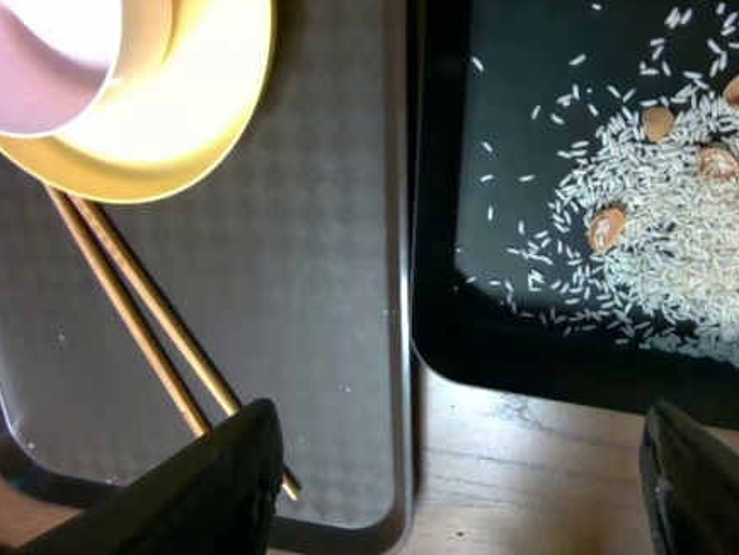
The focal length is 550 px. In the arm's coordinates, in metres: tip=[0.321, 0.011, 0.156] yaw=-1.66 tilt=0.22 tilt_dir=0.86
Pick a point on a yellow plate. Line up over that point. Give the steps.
Yellow plate: pixel (137, 152)
Where the gripper would land: (521, 216)
Gap right in the image ≈ -0.193 m
Gap up in the image ≈ 0.024 m
Image right, in the arm's axes = (cos(yaw), sin(yaw)) = (cos(-1.66), sin(-1.66)) = (-0.089, -0.996)
Image up, in the arm's axes = (-sin(yaw), cos(yaw)) = (0.996, -0.089)
Move = gap right * image right + gap up * image up = -0.193 * (-0.089, -0.996) + 0.024 * (0.996, -0.089) = (0.041, 0.190) m
Goal = tip + move = (0.321, 0.011) + (0.041, 0.190) = (0.362, 0.201) m
Distance to move = sqrt(0.041^2 + 0.190^2) = 0.194 m
Lined up already (within 0.02 m)? 0.194 >= 0.02, so no
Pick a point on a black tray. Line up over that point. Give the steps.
Black tray: pixel (518, 17)
Where the gripper would land: (521, 216)
Gap right in the image ≈ -0.004 m
Gap up in the image ≈ 0.083 m
Image right, in the arm's axes = (cos(yaw), sin(yaw)) = (cos(-1.66), sin(-1.66)) = (-0.089, -0.996)
Image up, in the arm's axes = (-sin(yaw), cos(yaw)) = (0.996, -0.089)
Move = gap right * image right + gap up * image up = -0.004 * (-0.089, -0.996) + 0.083 * (0.996, -0.089) = (0.083, -0.003) m
Goal = tip + move = (0.321, 0.011) + (0.083, -0.003) = (0.404, 0.008) m
Distance to move = sqrt(0.083^2 + (-0.003)^2) = 0.083 m
Lined up already (within 0.02 m)? 0.083 >= 0.02, so no
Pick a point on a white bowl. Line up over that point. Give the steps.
White bowl: pixel (41, 12)
Where the gripper would land: (521, 216)
Gap right in the image ≈ -0.231 m
Gap up in the image ≈ 0.089 m
Image right, in the arm's axes = (cos(yaw), sin(yaw)) = (cos(-1.66), sin(-1.66)) = (-0.089, -0.996)
Image up, in the arm's axes = (-sin(yaw), cos(yaw)) = (0.996, -0.089)
Move = gap right * image right + gap up * image up = -0.231 * (-0.089, -0.996) + 0.089 * (0.996, -0.089) = (0.109, 0.222) m
Goal = tip + move = (0.321, 0.011) + (0.109, 0.222) = (0.430, 0.233) m
Distance to move = sqrt(0.109^2 + 0.222^2) = 0.247 m
Lined up already (within 0.02 m)? 0.247 >= 0.02, so no
